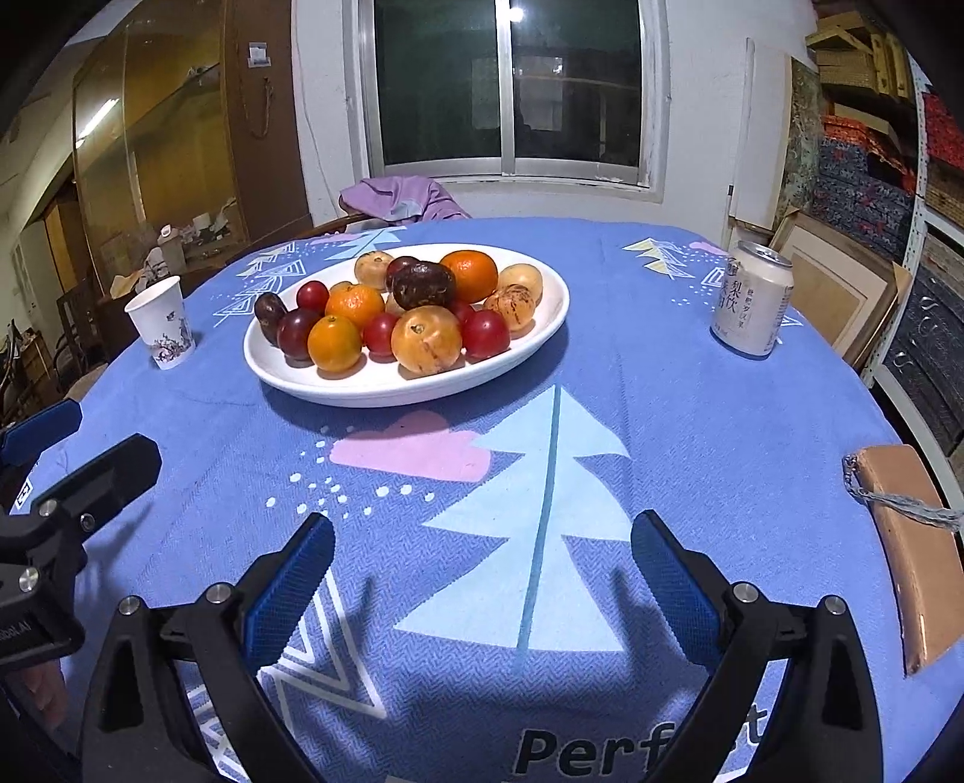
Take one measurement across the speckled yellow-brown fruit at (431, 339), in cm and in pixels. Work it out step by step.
Physical size ≈ 4.2 cm
Edge pixels: (392, 349), (460, 332)
Size in the image = √((460 − 392)² + (349 − 332)²) = 70 px
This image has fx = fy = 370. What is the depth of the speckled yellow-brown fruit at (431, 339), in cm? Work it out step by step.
Distance from the camera = focal length × physical size / size in the image = 370 × 4.2 / 70 = 22.2 cm
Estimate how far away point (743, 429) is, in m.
0.199
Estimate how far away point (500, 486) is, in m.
0.180
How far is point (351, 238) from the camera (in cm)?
52.6
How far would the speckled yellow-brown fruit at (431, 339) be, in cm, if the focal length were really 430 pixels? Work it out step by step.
Distance from the camera = focal length × physical size / size in the image = 430 × 4.2 / 70 = 25.8 cm
